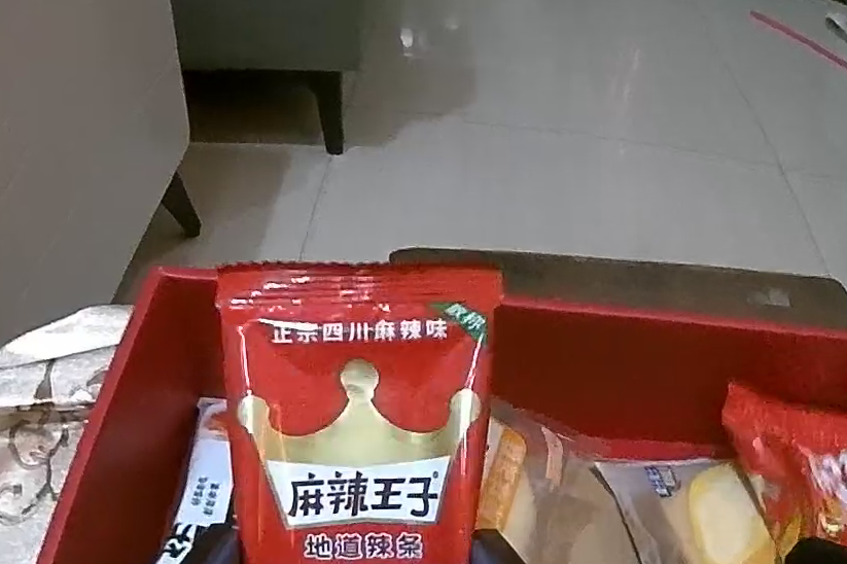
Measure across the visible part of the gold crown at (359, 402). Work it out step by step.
Physical span ~ 2.1 cm
Edges: (359, 359), (359, 466)
Apparent span = 466 - 359 = 107 px
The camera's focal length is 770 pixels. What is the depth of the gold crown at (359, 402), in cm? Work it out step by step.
Distance = focal length * physical span / apparent span = 770 * 2.1 / 107 = 15.1 cm
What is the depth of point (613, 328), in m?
0.237
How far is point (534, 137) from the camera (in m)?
0.909
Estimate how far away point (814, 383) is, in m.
0.244
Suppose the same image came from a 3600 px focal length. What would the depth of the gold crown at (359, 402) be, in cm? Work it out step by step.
Distance = focal length * physical span / apparent span = 3600 * 2.1 / 107 = 70.7 cm
